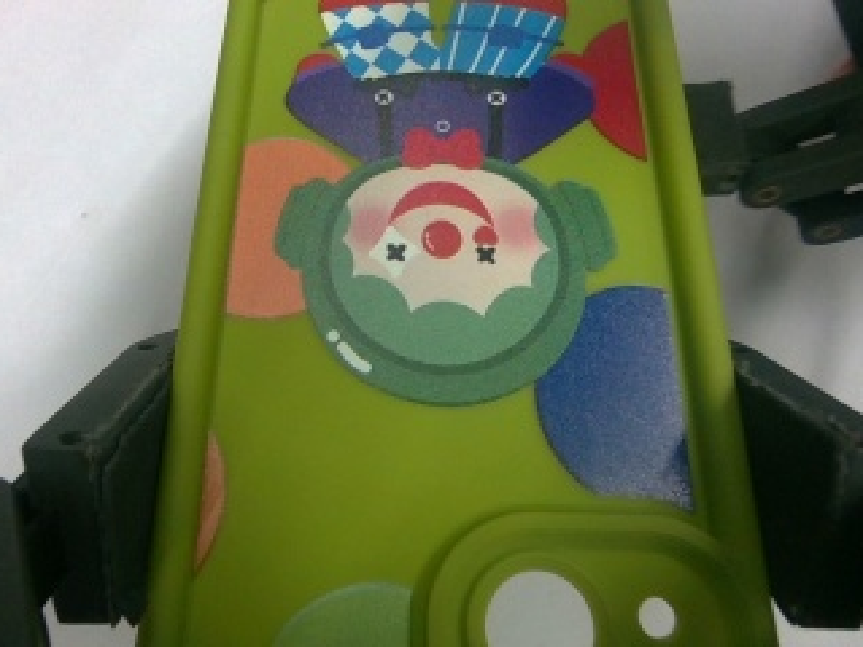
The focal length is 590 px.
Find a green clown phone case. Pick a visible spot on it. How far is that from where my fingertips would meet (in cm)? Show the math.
Where the fingertips would meet: at (430, 362), depth ~ 11.4 cm
Green clown phone case: at (457, 478), depth ~ 7.0 cm
Ahead = object depth - fingertip depth = 7.0 - 11.4 = -4.4 cm
Right of the fingertips ~ 0.0 cm
Down from the fingertips ~ 1.1 cm
Straight-line distance = sqrt(ahead**2 + right**2 + down**2) = sqrt((-4.4)**2 + 0.0**2 + 1.1**2) = 4.5 cm
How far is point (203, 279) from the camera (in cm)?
7.8
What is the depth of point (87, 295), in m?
0.160
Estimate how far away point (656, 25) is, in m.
0.087
